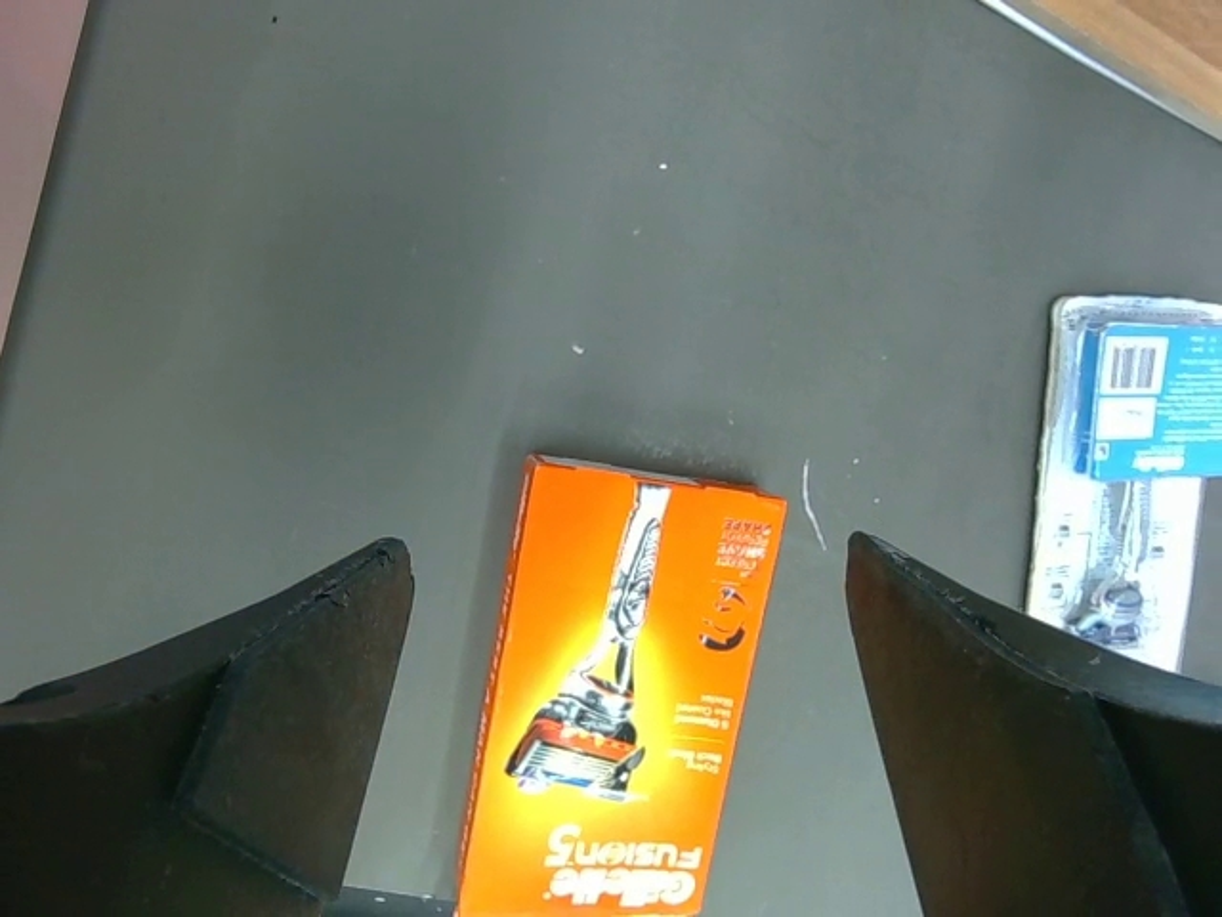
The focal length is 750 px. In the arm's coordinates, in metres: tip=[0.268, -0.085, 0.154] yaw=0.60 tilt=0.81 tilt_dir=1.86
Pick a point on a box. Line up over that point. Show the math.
Box: at (638, 581)
Where the gripper would land: (527, 479)
Offset right in the picture ≈ 0.040 m
Offset up in the picture ≈ -0.041 m
Picture right, in the arm's axes = (cos(yaw), sin(yaw)) = (cos(0.60), sin(0.60)) = (0.825, 0.565)
Picture up, in the arm's axes = (-sin(yaw), cos(yaw)) = (-0.565, 0.825)
Move = offset right × picture right + offset up × picture up = 0.040 × (0.825, 0.565) + (-0.041) × (-0.565, 0.825) = (0.056, -0.011) m
New position = tip + move = (0.268, -0.085) + (0.056, -0.011) = (0.324, -0.096) m
Distance to move = √(0.056² + (-0.011)²) = 0.057 m
Lined up before the move (within 0.02 m)? 0.057 ≥ 0.02, so no
